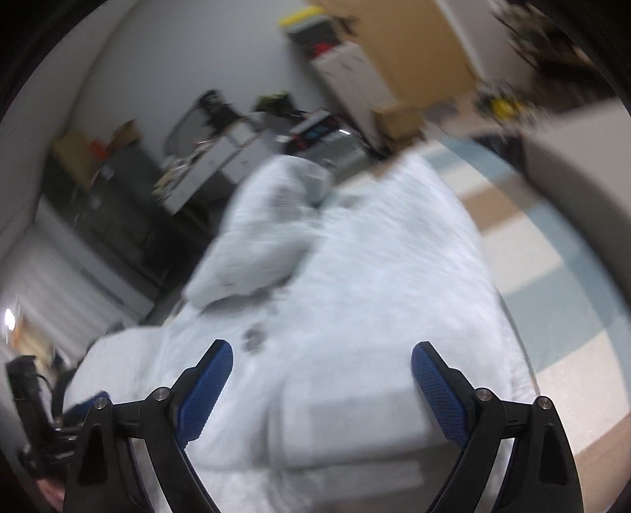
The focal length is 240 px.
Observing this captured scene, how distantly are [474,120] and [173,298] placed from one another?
9.605 feet

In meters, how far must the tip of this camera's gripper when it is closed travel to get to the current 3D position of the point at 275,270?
0.118

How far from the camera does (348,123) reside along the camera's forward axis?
1227mm

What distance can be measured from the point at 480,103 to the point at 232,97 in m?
1.752

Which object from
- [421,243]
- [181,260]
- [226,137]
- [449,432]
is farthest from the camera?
[181,260]

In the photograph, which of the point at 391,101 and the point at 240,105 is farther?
the point at 240,105

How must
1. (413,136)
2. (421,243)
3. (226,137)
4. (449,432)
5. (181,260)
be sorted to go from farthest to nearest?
(181,260), (226,137), (413,136), (421,243), (449,432)

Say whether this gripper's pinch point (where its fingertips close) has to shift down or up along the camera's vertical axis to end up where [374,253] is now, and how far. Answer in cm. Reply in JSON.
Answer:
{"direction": "up", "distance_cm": 5.0}

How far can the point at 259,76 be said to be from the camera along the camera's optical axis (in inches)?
52.63

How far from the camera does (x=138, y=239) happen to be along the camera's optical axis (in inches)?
72.34

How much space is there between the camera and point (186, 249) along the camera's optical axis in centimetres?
190.1

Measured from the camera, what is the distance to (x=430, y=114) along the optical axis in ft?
4.585

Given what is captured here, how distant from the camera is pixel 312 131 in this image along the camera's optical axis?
108.4cm

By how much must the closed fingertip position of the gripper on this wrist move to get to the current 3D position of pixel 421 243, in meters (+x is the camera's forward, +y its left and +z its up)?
(0.034, -0.069, 0.056)

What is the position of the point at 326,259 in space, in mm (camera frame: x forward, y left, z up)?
(209, -4, 10)

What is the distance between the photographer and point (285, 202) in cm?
21.1

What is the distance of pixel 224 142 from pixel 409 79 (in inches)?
54.94

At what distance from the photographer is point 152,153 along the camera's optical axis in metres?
1.661

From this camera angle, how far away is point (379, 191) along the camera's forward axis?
197 millimetres

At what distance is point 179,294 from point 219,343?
2.454m

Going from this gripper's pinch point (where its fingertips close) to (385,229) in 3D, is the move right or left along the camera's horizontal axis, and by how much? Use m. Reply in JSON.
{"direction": "right", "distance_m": 0.049}

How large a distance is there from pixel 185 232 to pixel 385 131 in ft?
5.504

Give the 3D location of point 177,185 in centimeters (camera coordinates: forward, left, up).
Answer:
(148.1, 105.9, 62.8)

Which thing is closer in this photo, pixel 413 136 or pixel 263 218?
pixel 263 218

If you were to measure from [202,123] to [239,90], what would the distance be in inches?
15.56

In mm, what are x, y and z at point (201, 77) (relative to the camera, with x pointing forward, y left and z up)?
(1282, 949, 1523)

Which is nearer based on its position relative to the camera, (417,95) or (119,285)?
(417,95)
